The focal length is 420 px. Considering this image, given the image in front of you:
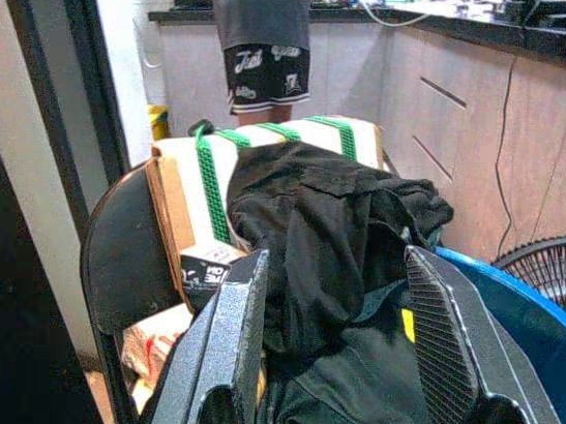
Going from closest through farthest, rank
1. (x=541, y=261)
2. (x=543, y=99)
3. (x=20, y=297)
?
(x=20, y=297)
(x=541, y=261)
(x=543, y=99)

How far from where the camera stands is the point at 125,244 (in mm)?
466

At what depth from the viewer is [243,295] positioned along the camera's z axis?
8.4 cm

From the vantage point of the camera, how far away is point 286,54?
3.911 feet

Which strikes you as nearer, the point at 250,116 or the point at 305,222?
the point at 305,222

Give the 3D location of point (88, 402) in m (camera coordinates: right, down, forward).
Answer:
(-0.179, 0.176, 0.387)

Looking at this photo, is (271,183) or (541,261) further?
(541,261)

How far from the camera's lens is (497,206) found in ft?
3.349

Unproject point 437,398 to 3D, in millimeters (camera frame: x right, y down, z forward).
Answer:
(31, 37, 84)

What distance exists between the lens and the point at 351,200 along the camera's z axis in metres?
0.330

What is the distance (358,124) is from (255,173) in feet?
0.472

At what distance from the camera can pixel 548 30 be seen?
0.842 m

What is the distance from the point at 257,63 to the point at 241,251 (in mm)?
904

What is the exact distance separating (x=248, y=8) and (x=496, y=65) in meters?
0.648

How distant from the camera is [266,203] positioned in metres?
0.379

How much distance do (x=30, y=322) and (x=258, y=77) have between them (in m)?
0.997

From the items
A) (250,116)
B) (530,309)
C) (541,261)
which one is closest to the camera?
(530,309)

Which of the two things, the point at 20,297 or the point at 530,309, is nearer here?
the point at 20,297

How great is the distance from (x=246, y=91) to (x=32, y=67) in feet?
1.986

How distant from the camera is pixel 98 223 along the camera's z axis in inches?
17.96

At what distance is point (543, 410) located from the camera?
6.5cm

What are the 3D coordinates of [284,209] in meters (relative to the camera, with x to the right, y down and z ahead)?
(0.001, -0.002, 0.372)

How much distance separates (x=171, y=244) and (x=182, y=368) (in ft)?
1.179
